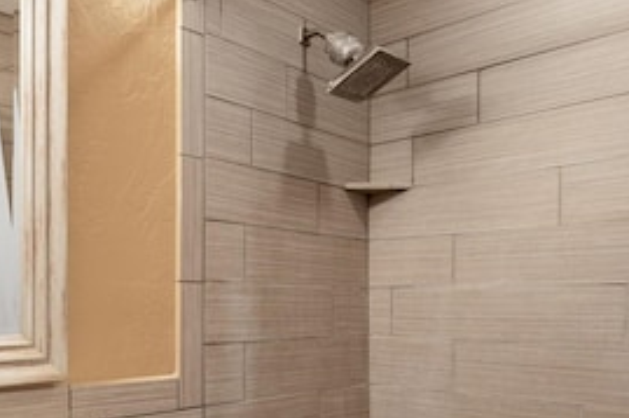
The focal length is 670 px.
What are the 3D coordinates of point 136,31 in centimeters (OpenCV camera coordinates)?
(-40, -39, 149)

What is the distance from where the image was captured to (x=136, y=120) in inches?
57.7

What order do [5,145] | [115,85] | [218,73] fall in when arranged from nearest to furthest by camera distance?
[5,145] < [115,85] < [218,73]

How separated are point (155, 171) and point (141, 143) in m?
0.07

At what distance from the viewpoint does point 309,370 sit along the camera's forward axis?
188 cm

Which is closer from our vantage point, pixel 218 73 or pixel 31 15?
pixel 31 15

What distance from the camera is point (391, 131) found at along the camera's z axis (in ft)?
7.27

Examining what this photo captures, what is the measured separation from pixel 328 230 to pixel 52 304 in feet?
3.19

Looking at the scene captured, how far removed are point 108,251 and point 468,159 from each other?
111cm

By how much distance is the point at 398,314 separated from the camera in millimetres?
2120

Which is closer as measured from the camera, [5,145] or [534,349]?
[5,145]

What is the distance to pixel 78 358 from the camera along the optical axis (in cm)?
127

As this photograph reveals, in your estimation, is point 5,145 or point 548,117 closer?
point 5,145

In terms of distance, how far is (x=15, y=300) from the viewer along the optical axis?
118cm

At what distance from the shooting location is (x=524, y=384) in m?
1.90

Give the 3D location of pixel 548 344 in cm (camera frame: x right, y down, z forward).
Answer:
(58, 36, 189)

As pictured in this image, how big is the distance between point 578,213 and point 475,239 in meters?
0.25

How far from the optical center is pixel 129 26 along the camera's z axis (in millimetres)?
1479

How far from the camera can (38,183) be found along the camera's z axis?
1230 mm

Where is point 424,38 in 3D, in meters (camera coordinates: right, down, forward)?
(0.29, -0.48, 2.20)

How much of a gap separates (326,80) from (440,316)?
2.47ft

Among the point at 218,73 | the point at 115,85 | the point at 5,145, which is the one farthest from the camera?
the point at 218,73

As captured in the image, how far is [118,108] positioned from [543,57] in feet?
3.73
